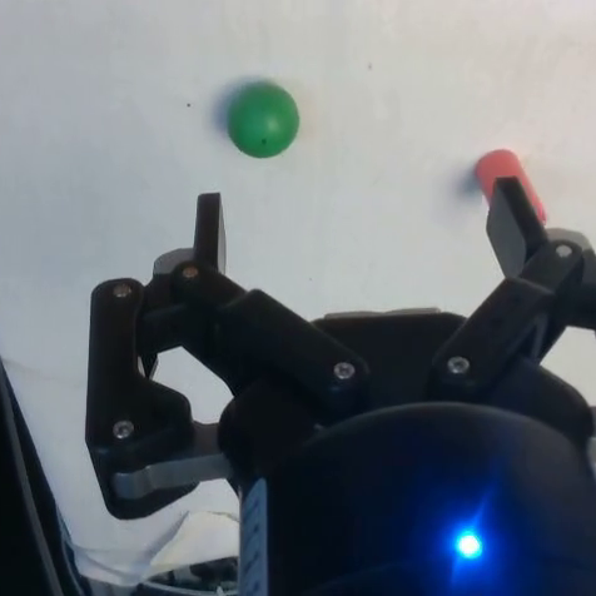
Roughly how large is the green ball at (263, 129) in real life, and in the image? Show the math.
Actual size ≈ 4.3 cm
Edge pixels: (263, 83), (263, 157)
Size in the image = 157 - 83 = 74 px
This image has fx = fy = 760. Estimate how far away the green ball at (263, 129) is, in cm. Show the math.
Depth = focal length × actual size / size in the image = 760 × 4.3 / 74 = 44.2 cm
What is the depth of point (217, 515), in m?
0.83
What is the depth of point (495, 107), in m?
0.49
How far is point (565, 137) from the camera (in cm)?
50.6
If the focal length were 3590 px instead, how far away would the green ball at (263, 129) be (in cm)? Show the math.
Depth = focal length × actual size / size in the image = 3590 × 4.3 / 74 = 208.6 cm
